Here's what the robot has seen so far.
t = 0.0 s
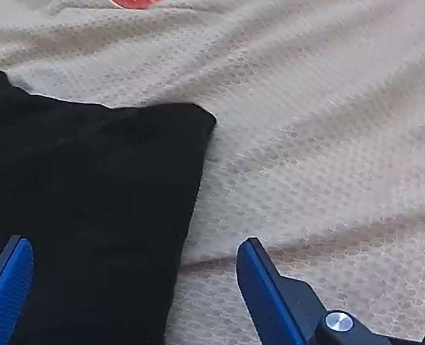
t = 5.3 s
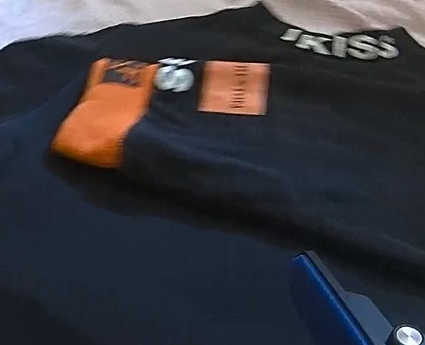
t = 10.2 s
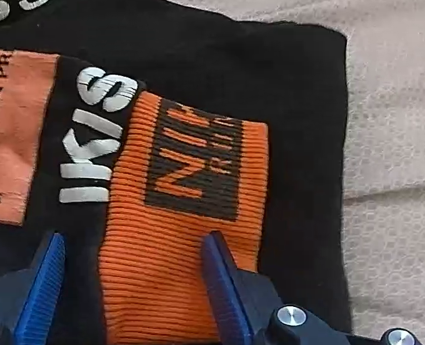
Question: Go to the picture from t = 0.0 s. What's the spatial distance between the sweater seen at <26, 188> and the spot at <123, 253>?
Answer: approx 7.0 cm

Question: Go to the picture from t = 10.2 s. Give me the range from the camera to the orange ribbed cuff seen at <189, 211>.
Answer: Estimated at 11.7 cm.

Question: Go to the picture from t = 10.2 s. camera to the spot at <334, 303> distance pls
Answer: 11.4 cm, roughly.

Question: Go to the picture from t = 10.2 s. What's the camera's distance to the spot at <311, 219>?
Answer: It's about 12.8 cm away.

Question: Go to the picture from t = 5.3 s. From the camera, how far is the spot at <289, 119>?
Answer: The spot at <289, 119> sits about 24.4 cm away.

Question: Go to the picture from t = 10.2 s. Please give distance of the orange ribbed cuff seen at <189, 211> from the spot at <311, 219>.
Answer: ~4.3 cm

